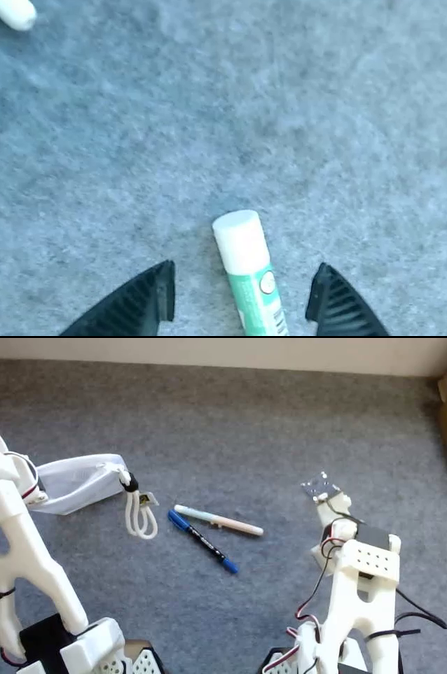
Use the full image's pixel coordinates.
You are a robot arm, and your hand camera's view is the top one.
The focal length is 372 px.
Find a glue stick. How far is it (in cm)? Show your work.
Pixel: (254, 300)
Opposite edges: (236, 304), (278, 292)
Size in the image = √((278 - 236)² + (304 - 292)²) = 44 px
Actual size ≈ 1.9 cm
Depth = focal length × actual size / size in the image = 372 × 1.9 / 44 = 16.1 cm
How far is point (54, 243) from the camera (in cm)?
15.6
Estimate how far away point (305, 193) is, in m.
0.168
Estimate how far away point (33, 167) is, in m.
0.148
